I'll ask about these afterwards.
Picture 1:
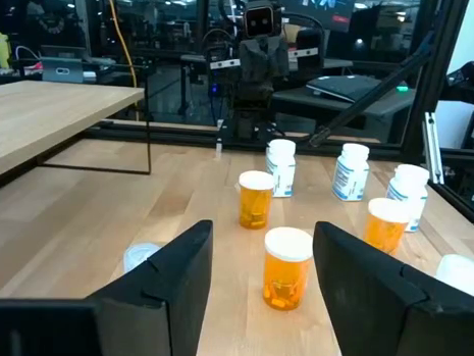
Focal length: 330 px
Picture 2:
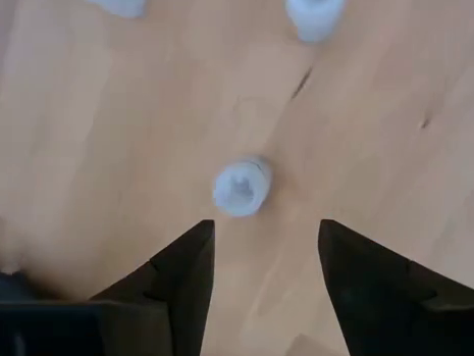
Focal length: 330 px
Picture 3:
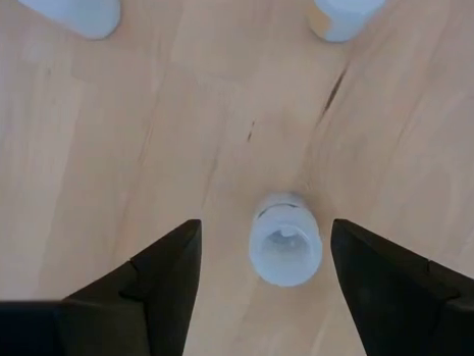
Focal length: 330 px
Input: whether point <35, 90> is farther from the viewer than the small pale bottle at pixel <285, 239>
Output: Yes
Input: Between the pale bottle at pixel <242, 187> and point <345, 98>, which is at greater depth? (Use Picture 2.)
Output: Point <345, 98>
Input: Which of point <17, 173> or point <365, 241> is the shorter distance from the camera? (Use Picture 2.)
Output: Point <365, 241>
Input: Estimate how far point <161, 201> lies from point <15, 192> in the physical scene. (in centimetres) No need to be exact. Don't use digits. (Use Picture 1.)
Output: Twenty-two centimetres
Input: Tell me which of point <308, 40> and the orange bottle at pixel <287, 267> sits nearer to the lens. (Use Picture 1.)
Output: The orange bottle at pixel <287, 267>
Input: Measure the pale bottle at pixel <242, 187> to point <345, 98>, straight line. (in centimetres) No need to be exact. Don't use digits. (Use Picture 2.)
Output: Ten centimetres
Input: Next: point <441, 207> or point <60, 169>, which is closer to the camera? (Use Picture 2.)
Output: Point <441, 207>
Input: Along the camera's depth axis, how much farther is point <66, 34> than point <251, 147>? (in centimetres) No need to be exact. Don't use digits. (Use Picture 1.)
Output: One hundred ninety-one centimetres
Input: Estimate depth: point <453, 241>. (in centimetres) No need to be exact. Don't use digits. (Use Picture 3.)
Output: Nineteen centimetres
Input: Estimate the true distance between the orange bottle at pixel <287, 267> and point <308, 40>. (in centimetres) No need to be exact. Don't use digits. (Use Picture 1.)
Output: Thirty-nine centimetres
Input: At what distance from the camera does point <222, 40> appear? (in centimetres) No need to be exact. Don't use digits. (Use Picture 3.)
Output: Nineteen centimetres
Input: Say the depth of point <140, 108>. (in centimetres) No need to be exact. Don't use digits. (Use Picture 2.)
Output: Twenty-seven centimetres
